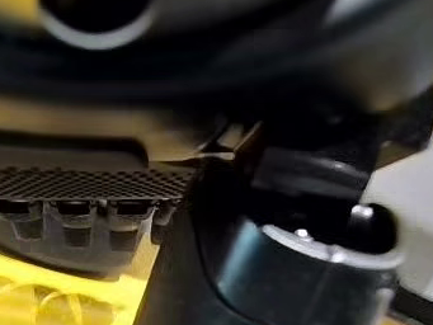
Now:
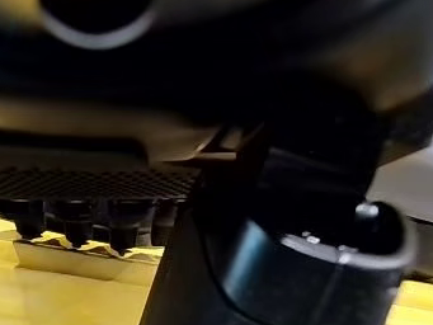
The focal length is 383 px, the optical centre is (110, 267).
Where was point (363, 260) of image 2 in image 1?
on the gripper
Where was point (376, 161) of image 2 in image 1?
on the gripper
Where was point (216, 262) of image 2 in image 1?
on the gripper
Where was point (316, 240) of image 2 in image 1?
on the gripper
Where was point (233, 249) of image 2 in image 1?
on the gripper
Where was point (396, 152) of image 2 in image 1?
on the gripper
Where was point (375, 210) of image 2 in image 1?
on the gripper
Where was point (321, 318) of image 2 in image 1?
on the gripper
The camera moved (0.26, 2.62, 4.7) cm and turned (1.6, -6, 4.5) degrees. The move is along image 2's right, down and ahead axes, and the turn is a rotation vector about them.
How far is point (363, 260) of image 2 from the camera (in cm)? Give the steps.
Same point in image 1: it moves with the camera, so can't triangulate
Estimated depth ≈ 5.5 cm
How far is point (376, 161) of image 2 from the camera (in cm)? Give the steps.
Same point in image 1: it moves with the camera, so can't triangulate
Estimated depth ≈ 5.7 cm
